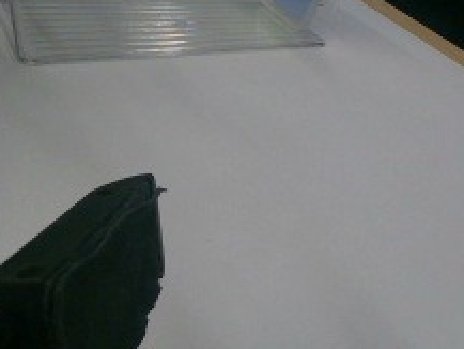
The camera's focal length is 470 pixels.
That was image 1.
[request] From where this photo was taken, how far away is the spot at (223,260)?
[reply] 22.2 centimeters or so.
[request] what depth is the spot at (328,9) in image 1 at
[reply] It's 50.7 centimeters away.
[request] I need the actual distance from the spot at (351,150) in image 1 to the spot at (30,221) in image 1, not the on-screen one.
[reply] Somewhere around 19.0 centimeters.
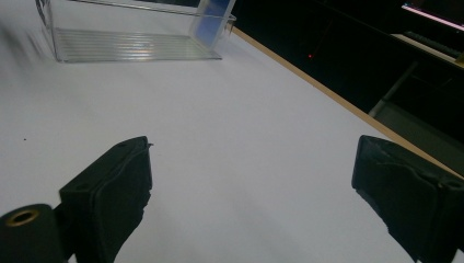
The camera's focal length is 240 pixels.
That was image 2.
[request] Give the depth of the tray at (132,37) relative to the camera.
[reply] Its depth is about 38.2 centimeters.
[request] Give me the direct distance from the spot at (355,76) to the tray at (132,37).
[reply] I'd say 155.0 centimeters.
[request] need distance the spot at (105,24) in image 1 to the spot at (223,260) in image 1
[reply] Around 23.8 centimeters.
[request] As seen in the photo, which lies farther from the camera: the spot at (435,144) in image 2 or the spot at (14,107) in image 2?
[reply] My answer is the spot at (435,144) in image 2.
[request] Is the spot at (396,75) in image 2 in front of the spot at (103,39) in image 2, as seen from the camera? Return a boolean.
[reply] false
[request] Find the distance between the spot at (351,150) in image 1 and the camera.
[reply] Somewhere near 30.5 centimeters.
